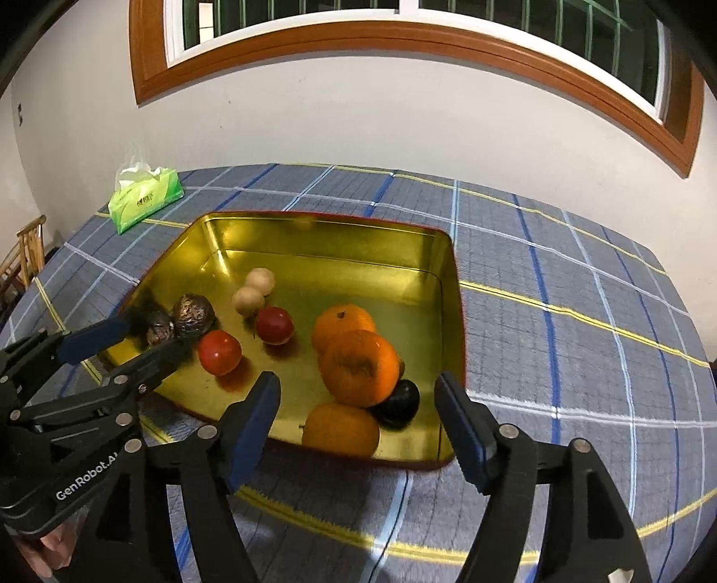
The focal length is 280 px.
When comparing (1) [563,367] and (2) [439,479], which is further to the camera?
(1) [563,367]

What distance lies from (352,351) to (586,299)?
0.921 feet

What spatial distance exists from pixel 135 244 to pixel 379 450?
40.3 centimetres

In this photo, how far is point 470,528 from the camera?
110 mm

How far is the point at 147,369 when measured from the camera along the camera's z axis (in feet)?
0.344

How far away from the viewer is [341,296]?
0.228 m

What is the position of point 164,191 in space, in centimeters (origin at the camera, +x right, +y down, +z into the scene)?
(-31.8, -18.7, 34.6)

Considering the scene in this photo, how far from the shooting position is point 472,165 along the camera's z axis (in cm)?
47.1

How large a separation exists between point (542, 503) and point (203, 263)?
35.5 centimetres

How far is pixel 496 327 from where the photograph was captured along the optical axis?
20.9cm

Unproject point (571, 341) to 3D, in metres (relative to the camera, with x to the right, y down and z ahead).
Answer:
(0.198, 0.034, 0.197)

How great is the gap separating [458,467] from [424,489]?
25 millimetres

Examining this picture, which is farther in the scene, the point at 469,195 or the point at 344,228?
the point at 469,195

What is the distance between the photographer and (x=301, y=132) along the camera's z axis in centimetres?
50.6

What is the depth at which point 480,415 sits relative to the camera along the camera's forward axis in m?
0.081

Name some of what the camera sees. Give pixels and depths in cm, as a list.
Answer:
- green tissue pack [146, 199]: 32.5 cm

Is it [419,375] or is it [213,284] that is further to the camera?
[213,284]

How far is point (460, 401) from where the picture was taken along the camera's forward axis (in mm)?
88
